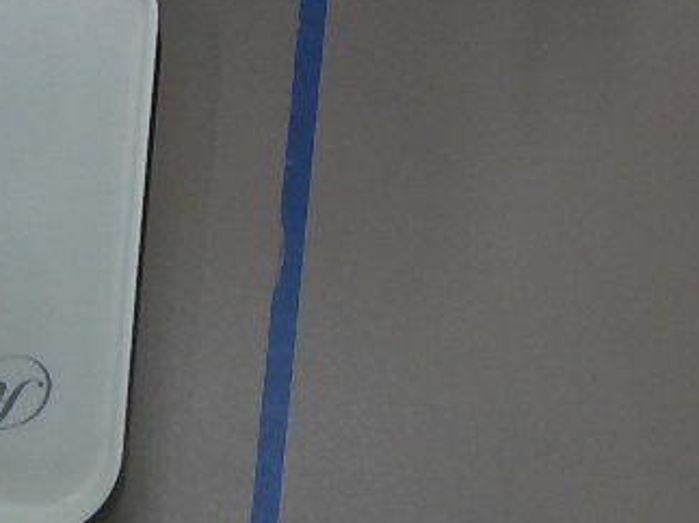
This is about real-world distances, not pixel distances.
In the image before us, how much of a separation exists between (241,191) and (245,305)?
1.68 inches

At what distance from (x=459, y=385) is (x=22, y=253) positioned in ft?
0.556

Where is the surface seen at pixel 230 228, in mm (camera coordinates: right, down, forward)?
(-44, -13, 370)

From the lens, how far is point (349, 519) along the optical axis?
387 mm

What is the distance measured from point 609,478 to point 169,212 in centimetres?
19.3

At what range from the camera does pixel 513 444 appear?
38.7 cm

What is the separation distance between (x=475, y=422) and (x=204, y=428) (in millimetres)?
101

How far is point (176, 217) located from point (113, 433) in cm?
8.3

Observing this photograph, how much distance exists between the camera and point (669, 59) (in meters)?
0.370

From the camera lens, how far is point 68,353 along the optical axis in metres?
0.371

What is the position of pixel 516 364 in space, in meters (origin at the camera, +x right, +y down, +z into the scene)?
(0.062, 0.038, 0.383)

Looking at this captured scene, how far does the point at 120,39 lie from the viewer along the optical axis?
1.166 feet

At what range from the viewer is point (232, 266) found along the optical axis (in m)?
0.372

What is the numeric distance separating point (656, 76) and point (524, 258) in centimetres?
8.4

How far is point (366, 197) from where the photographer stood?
0.371 metres

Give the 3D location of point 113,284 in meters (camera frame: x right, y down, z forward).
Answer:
(-0.087, 0.008, 0.368)

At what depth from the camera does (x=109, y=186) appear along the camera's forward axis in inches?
14.29

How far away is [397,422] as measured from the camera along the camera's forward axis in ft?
1.258
